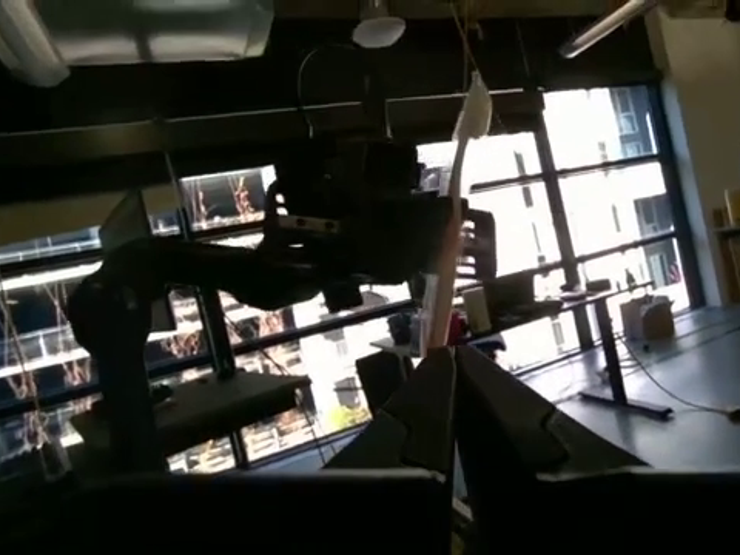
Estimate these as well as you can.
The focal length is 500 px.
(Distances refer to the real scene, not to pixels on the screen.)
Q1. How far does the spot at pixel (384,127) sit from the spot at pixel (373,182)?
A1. 3.60 m

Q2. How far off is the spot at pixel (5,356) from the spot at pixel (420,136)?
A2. 3.11 m

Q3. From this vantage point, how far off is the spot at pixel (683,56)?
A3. 4.53 m

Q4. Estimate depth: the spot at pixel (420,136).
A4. 3.90 m

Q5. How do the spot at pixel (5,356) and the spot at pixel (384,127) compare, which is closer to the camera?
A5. the spot at pixel (5,356)

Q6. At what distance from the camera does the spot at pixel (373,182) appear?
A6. 0.39 m

